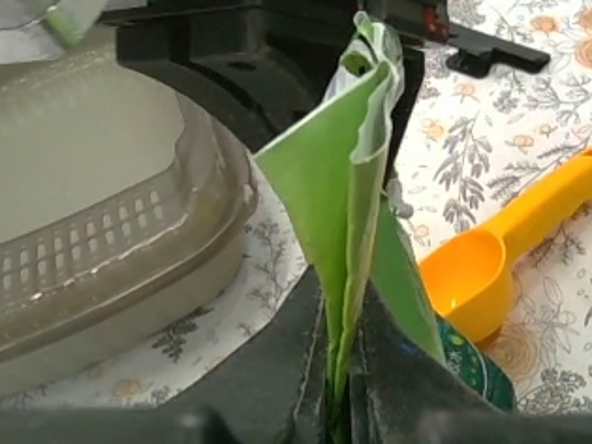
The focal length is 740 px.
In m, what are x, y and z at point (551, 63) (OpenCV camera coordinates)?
(0.192, -0.119, 0.535)

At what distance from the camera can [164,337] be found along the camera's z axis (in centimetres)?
46.8

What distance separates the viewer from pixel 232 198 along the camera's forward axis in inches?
17.04

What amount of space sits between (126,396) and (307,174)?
379 millimetres

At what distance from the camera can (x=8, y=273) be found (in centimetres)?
42.4

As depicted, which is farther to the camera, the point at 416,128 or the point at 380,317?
the point at 416,128

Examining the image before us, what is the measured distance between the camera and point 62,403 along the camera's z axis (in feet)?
1.496

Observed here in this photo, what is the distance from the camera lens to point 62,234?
437 millimetres

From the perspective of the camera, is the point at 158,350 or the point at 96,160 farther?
the point at 96,160

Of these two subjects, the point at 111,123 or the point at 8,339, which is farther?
the point at 111,123

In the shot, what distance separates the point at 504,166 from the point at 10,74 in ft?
1.431

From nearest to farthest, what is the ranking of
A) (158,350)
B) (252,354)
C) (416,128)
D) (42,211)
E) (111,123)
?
(252,354)
(158,350)
(416,128)
(42,211)
(111,123)

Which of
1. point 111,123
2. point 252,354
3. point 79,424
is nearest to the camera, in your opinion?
point 79,424

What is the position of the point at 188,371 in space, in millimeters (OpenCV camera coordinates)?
(-63, 89, 447)

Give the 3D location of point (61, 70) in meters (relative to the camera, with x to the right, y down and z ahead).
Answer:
(-0.208, -0.135, 0.666)

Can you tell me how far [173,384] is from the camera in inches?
17.50

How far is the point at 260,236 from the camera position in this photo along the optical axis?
1.640 ft

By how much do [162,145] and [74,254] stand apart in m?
0.173

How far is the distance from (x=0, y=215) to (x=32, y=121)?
10.4 centimetres

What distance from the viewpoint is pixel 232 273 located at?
1.540 ft

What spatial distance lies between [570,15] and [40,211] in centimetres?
43.5

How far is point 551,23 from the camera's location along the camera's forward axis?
0.563 metres

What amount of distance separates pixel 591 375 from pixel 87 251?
0.925ft
